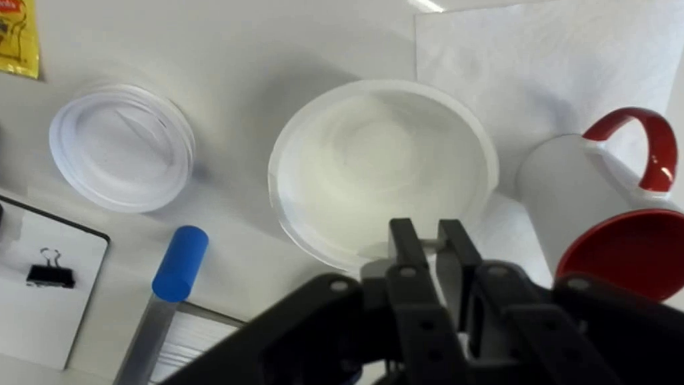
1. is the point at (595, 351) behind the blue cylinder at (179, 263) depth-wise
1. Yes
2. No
2
